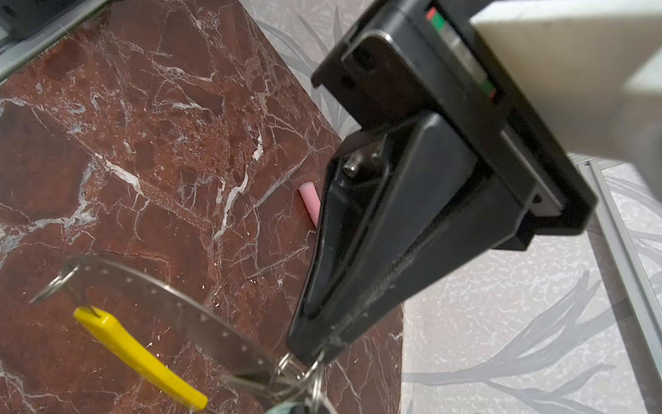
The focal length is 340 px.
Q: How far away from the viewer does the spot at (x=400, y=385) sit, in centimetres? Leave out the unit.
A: 64.8
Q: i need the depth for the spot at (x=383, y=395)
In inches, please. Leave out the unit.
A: 23.4
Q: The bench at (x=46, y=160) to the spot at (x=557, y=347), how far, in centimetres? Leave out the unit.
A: 75.0
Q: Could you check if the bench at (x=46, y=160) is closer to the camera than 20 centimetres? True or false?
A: False.
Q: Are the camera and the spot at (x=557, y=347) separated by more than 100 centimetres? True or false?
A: False.
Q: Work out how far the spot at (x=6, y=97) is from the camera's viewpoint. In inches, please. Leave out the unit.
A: 10.4
